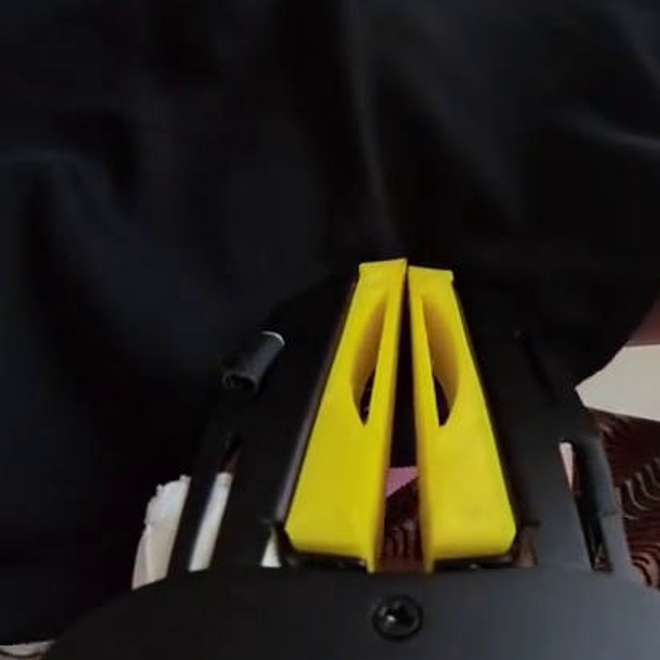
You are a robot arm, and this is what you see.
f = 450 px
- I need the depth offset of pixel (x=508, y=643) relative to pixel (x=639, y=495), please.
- Something like -0.239 m.
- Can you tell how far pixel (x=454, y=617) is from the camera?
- Its depth is about 0.049 m.
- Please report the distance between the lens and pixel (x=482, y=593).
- About 0.050 m from the camera.
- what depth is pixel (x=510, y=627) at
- Maybe 0.046 m.
